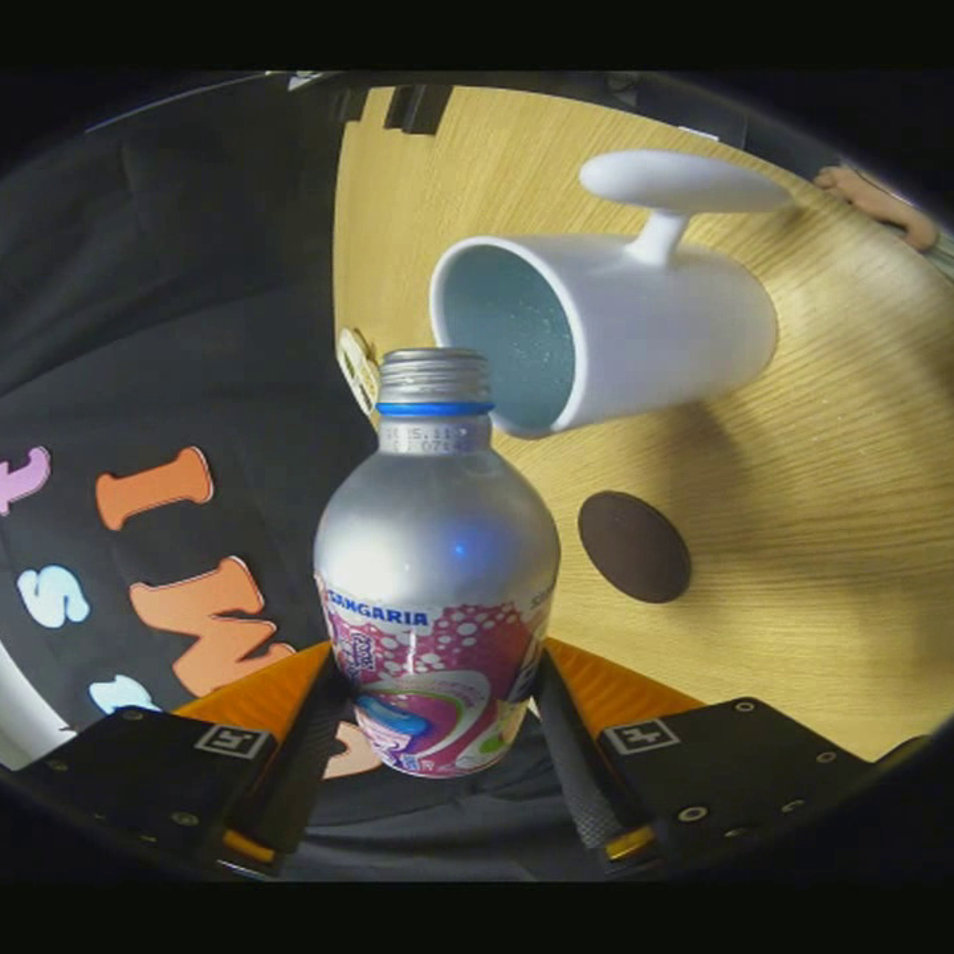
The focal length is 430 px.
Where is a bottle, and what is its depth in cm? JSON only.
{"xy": [440, 541], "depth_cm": 9.0}
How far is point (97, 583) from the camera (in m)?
0.560
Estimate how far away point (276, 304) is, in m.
0.616
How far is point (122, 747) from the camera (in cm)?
5.8
